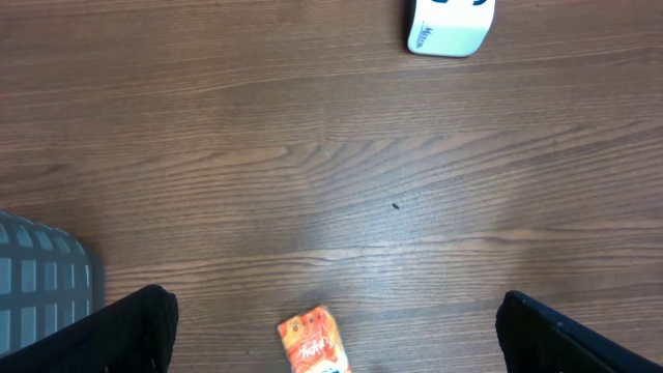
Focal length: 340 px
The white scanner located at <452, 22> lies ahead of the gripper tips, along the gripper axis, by 355 millimetres.
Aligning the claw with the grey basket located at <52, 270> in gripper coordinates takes 220 millimetres to the left and 101 millimetres down.
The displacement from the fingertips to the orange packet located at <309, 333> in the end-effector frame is 23 millimetres to the left, 195 millimetres down and 157 millimetres forward.
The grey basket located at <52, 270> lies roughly 277 millimetres from the fingertips.
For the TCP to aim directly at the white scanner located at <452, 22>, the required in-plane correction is 135 millimetres to the right and 74 millimetres up.
